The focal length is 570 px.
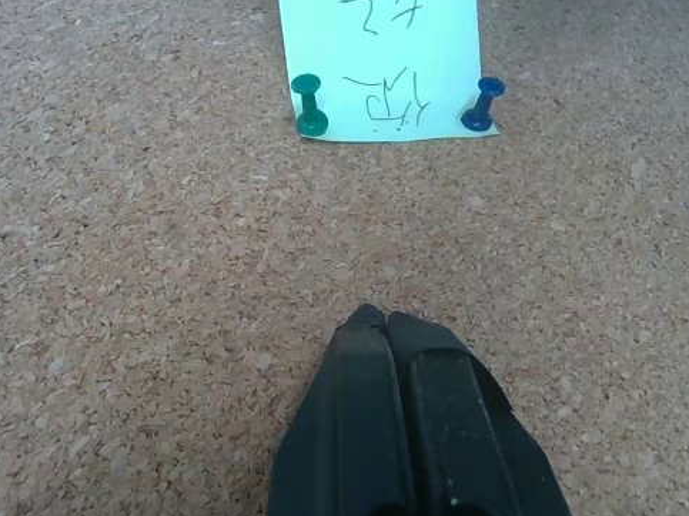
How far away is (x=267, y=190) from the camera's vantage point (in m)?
0.13

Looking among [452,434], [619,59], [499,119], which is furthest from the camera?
[619,59]

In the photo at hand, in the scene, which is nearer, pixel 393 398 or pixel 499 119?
pixel 393 398

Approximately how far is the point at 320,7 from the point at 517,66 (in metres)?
0.06

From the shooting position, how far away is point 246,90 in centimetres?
14.5

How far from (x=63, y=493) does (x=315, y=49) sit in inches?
4.58

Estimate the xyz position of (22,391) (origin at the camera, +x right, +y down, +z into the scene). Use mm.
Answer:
(-55, 23, 93)

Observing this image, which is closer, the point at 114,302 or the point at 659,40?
the point at 114,302

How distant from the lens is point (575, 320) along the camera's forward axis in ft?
0.38

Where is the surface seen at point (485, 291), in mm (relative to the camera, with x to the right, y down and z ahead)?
(29, 7, 116)

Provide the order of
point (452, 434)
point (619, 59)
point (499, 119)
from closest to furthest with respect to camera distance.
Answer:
point (452, 434)
point (499, 119)
point (619, 59)

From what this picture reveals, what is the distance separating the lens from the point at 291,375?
3.97 inches

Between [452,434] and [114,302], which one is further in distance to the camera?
[114,302]

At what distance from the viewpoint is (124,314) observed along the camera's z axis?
10.4 centimetres

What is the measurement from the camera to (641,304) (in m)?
0.12

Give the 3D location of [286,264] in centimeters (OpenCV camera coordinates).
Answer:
(-1.2, 0.1, 11.5)

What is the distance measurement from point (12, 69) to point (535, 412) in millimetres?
146

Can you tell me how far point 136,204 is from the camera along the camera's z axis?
120 mm

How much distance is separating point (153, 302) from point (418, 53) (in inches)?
3.72

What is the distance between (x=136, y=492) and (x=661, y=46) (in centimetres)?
19.3

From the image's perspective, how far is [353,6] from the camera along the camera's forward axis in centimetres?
14.5

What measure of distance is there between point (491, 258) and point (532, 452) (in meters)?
0.06

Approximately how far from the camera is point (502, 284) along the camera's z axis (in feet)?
0.39
